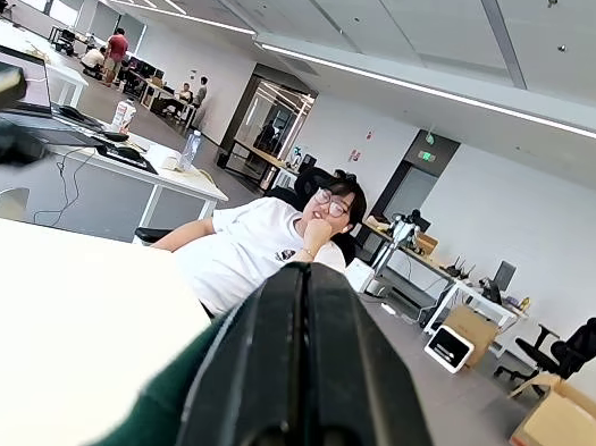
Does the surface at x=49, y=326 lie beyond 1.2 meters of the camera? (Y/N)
N
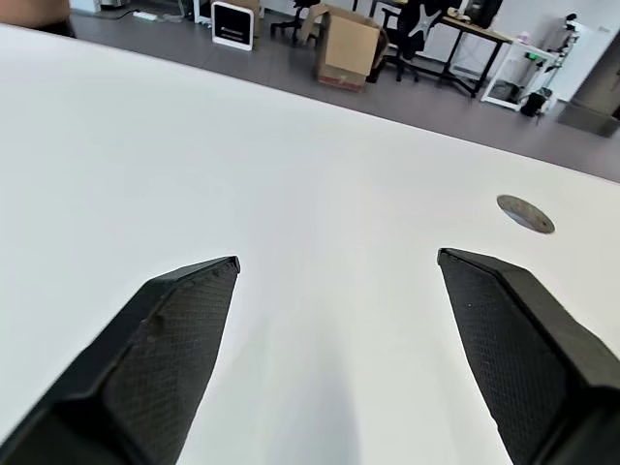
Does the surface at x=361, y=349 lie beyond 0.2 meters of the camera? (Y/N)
N
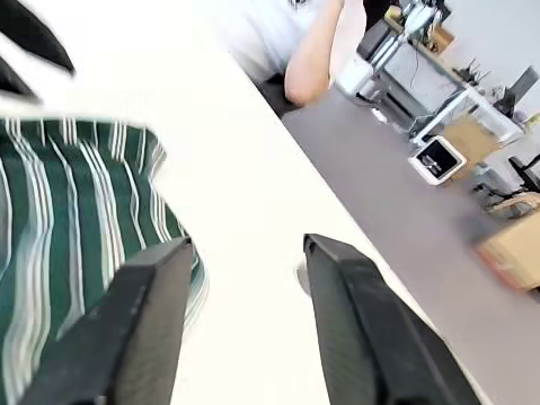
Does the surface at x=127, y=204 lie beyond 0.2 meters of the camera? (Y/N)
Y
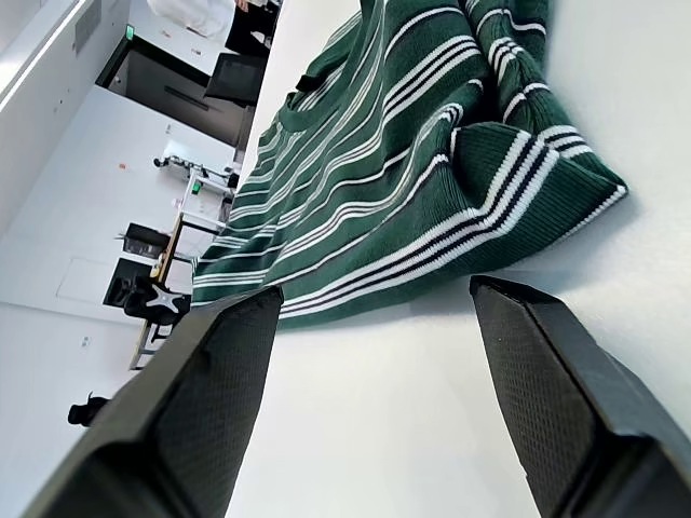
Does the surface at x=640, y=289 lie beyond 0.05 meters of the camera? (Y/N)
Y
